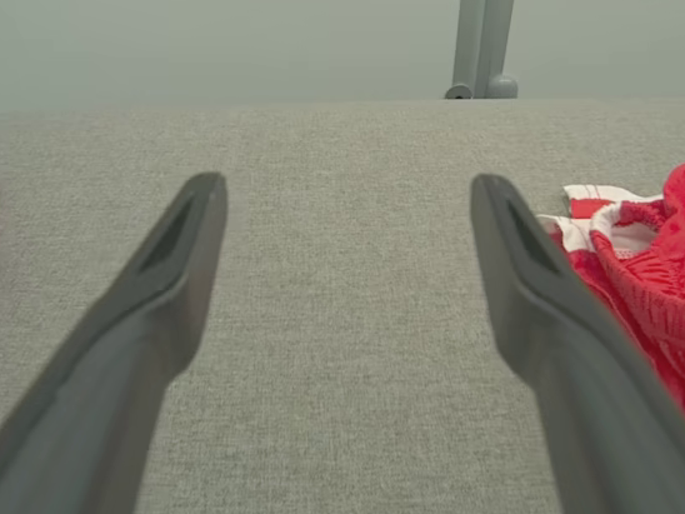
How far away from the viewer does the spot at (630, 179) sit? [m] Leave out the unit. 0.37
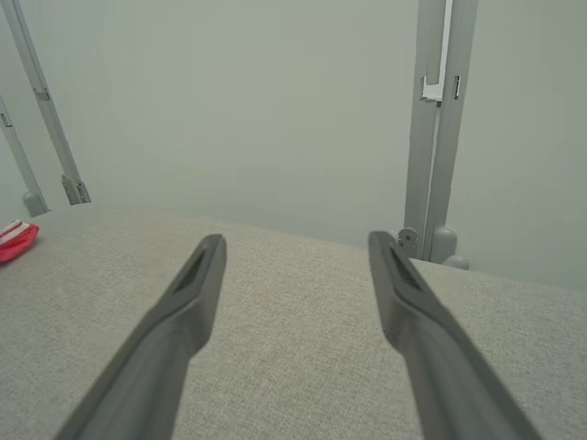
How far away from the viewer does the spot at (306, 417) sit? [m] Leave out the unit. 0.22
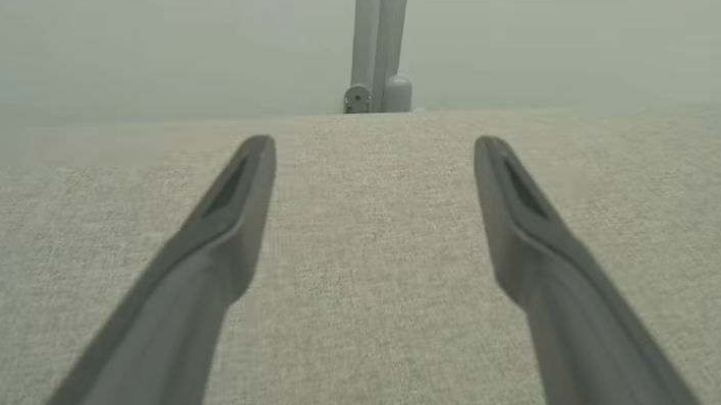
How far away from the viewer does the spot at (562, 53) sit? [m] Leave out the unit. 0.71
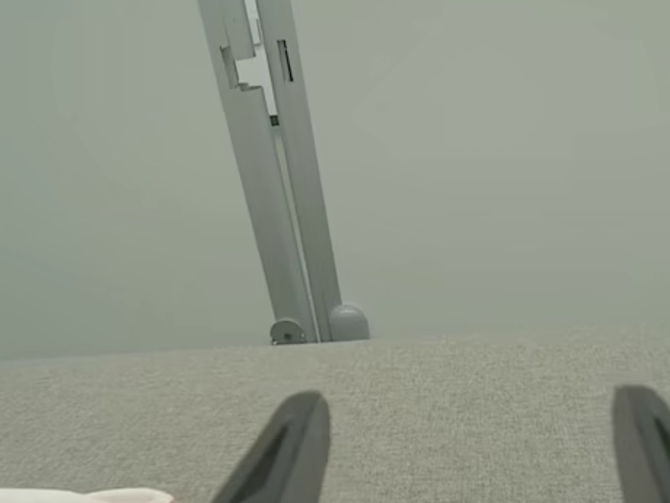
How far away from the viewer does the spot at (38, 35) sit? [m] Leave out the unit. 0.70
